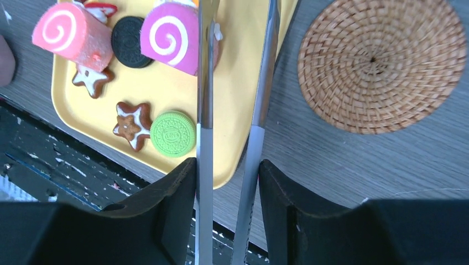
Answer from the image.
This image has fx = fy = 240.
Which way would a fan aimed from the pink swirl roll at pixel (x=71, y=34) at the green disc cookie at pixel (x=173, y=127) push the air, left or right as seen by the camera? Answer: Right
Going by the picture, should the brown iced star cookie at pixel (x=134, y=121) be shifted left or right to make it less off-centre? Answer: Right
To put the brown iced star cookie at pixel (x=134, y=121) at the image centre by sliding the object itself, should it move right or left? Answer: Right
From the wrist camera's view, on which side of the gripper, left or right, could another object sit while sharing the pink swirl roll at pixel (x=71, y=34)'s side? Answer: Left
